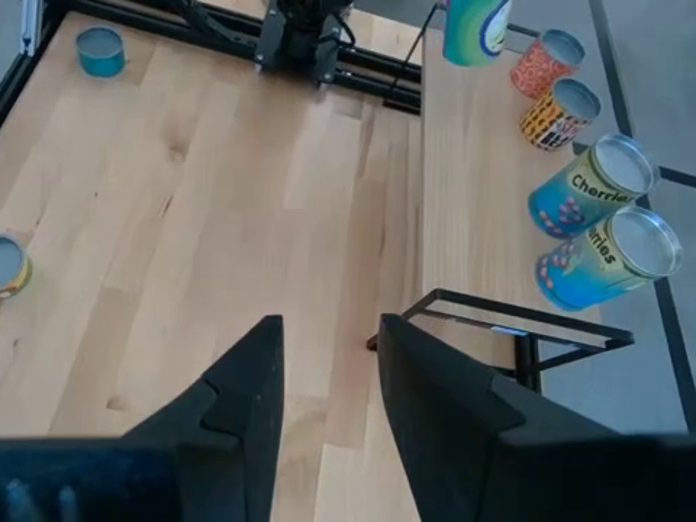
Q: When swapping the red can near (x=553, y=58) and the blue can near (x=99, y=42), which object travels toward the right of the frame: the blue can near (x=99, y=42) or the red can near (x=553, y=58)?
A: The blue can
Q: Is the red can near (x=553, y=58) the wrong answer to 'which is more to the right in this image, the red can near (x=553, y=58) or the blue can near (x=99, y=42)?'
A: No
